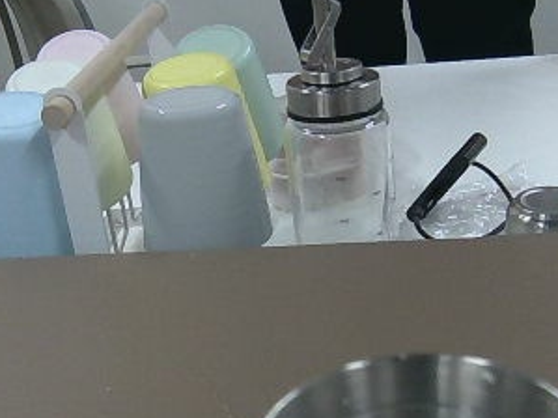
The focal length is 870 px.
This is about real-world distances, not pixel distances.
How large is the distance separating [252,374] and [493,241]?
0.147 meters

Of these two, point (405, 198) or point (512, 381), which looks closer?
point (512, 381)

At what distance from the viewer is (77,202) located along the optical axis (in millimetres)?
470

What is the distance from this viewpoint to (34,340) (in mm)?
374

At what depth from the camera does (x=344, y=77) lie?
459 mm

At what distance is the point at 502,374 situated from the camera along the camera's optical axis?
13.0 cm

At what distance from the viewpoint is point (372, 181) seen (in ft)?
1.546

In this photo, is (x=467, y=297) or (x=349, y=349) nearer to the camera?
(x=349, y=349)

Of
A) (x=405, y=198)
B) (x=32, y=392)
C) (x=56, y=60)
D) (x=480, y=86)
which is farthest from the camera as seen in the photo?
(x=480, y=86)

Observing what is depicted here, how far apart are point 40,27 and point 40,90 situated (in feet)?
2.709

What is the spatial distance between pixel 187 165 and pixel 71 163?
60mm

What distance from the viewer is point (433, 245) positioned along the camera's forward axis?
41.7cm

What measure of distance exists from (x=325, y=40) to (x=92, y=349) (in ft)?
0.665

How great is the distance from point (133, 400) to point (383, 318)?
10.9 cm

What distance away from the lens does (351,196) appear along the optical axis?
46.9 centimetres

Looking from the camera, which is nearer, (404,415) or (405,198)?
(404,415)

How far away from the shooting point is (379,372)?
0.442 feet

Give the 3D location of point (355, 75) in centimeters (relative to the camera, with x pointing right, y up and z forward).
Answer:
(4.0, 6.9, 46.1)

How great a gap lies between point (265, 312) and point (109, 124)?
243mm

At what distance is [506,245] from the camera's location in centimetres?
41.0

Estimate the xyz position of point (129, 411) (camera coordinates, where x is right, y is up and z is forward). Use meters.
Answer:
(-0.056, -0.076, 0.321)

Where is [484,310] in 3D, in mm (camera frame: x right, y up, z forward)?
(86, -43, 360)

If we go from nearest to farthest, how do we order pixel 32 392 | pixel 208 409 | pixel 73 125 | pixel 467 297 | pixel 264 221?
1. pixel 208 409
2. pixel 32 392
3. pixel 467 297
4. pixel 73 125
5. pixel 264 221
